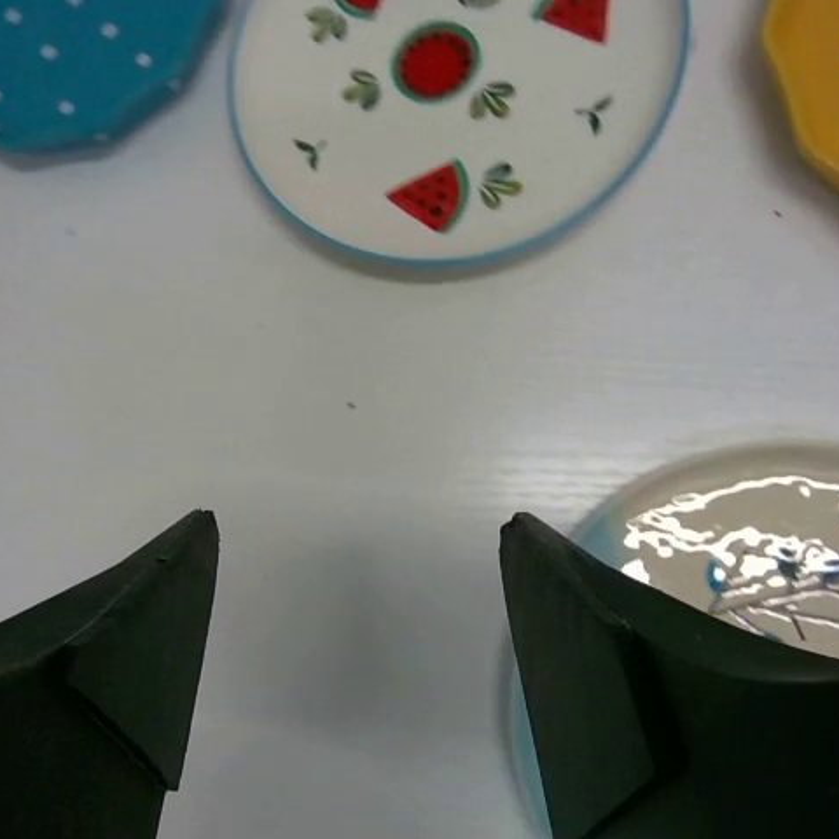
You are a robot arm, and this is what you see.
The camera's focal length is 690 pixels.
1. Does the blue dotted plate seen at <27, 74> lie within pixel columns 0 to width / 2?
yes
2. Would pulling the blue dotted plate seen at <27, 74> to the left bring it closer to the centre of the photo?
no
